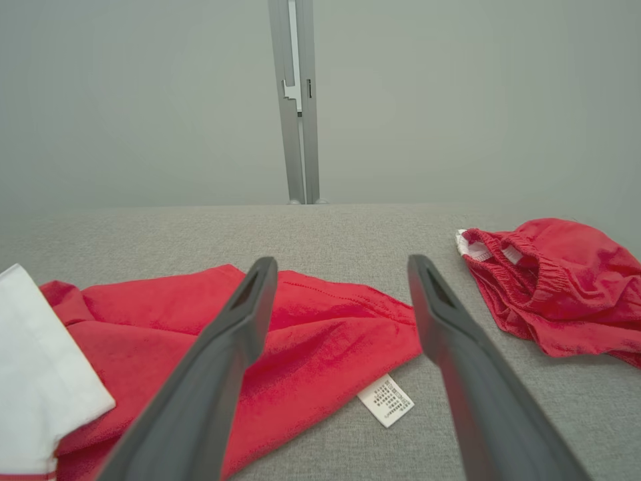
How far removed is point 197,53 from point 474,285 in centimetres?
66.3

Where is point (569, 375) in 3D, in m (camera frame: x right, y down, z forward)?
(0.178, 0.096, 0.225)

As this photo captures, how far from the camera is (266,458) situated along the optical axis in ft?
0.626

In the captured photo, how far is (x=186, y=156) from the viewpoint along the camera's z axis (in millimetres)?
755

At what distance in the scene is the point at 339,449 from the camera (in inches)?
7.61

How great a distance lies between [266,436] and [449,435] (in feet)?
0.364

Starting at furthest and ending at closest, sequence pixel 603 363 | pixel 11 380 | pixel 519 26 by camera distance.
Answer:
pixel 519 26 > pixel 603 363 > pixel 11 380

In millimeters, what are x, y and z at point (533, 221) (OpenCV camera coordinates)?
(212, -19, 320)

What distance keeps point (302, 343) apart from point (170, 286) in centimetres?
13.0

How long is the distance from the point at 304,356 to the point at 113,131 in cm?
74.5

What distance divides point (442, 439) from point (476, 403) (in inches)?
6.52

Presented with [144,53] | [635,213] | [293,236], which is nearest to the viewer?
[293,236]

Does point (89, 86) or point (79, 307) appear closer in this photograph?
point (79, 307)

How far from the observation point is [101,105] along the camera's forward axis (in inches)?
27.66

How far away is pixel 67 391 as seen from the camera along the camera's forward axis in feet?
0.618

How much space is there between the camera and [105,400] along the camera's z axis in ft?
0.618

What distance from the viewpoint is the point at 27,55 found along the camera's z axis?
0.653 m

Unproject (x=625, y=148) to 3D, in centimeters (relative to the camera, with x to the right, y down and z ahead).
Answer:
(68.8, -20.7, 69.9)

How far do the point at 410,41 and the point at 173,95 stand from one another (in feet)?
1.620

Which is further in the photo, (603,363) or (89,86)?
(89,86)

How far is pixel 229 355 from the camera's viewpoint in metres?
0.075

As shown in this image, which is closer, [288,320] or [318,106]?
[288,320]

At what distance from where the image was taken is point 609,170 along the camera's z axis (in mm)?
728
